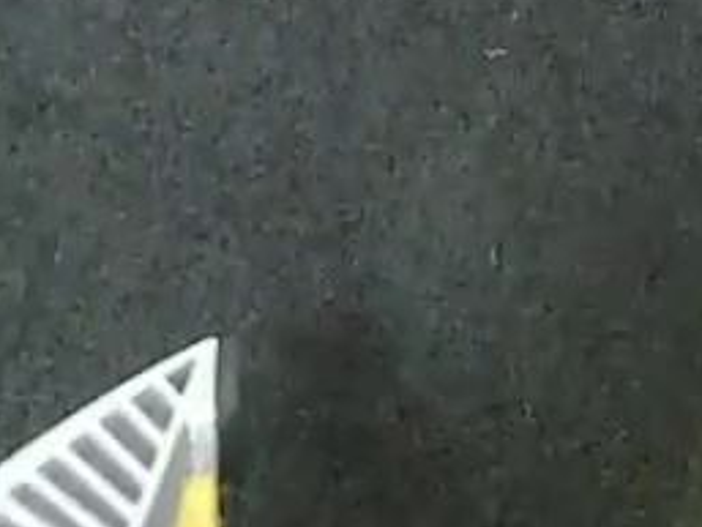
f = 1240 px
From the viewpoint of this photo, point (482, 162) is 175 mm away.
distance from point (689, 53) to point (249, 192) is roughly 70 mm
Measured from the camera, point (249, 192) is 166 mm away.
